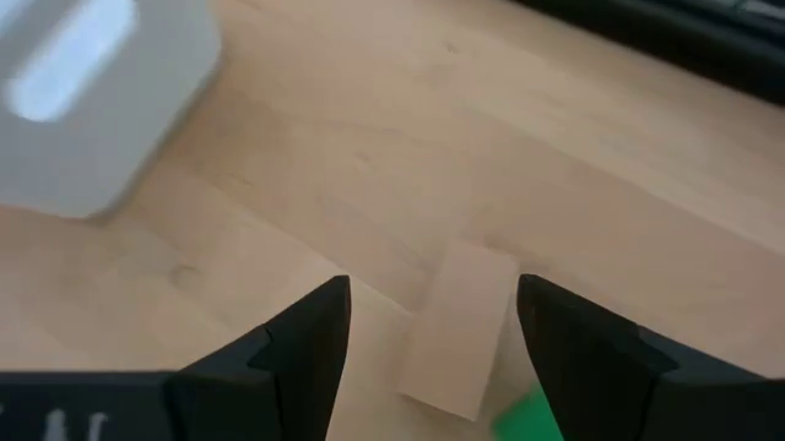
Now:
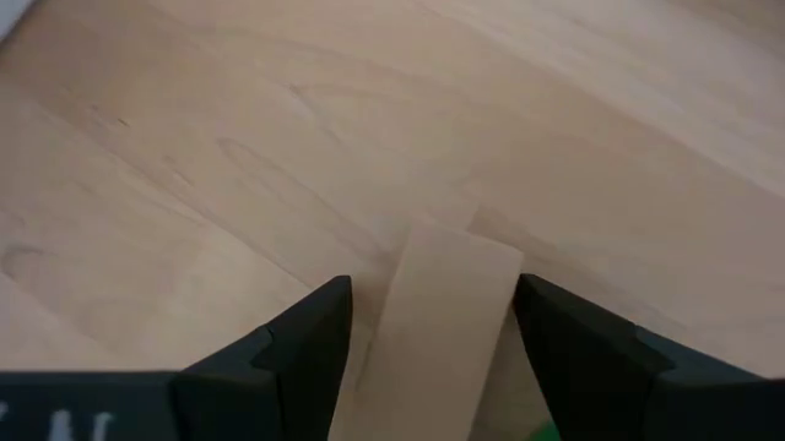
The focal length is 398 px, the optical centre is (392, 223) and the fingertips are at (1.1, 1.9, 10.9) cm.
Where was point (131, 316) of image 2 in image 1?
[255, 312]
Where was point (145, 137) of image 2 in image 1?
[262, 192]
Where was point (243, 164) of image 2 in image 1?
[329, 209]
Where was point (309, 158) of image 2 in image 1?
[375, 203]
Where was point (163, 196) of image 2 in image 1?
[276, 232]
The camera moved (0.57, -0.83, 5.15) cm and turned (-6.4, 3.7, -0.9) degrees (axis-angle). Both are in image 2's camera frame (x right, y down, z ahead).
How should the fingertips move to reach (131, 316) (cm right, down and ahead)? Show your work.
In image 1: (255, 312)
Lens distortion: small
With the camera's turn undone = (255, 312) rotated by (6.4, -3.7, 0.9) degrees = (227, 266)
Disparity in x = 227 - 131 = 96 px
Pixels from centre = 227 - 392 = -165 px
Depth = (focal length * move right - pixels from centre * move ahead) / disparity = (398 * 0.57 - (-165) * 5.15) / 96 = (226.86 - (-849.75)) / 96 = 1076.61 / 96 = 11.2 cm
Right of the camera = (x - centre x) * depth / focal length = (131 - 392) * 11.2 / 398 = -7.3 cm
Down from the camera = (y - centre y) * depth / focal length = (316 - 223) * 11.2 / 398 = 2.6 cm
From the fingertips = (right, down, depth) - fingertips = (-7.3, 2.6, 11.2) - (1.1, 1.9, 10.9) = (-8.4, 0.7, 0.3) cm
Between the fingers? no
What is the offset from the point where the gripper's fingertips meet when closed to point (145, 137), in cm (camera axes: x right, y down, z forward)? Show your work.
In image 1: (262, 192)
Lens distortion: small
With the camera's turn undone = (262, 192) rotated by (6.4, -3.7, 0.9) degrees = (231, 143)
Disparity in x = 231 - 145 = 86 px
Pixels from centre = 231 - 392 = -161 px
Depth = (focal length * move right - pixels from centre * move ahead) / disparity = (398 * 0.57 - (-161) * 5.15) / 86 = (226.86 - (-829.15)) / 86 = 1056.01 / 86 = 12.3 cm
Right of the camera = (x - centre x) * depth / focal length = (145 - 392) * 12.3 / 398 = -7.6 cm
Down from the camera = (y - centre y) * depth / focal length = (137 - 223) * 12.3 / 398 = -2.7 cm
From the fingertips = (right, down, depth) - fingertips = (-7.6, -2.7, 12.3) - (1.1, 1.9, 10.9) = (-8.7, -4.6, 1.4) cm
Between the fingers? no
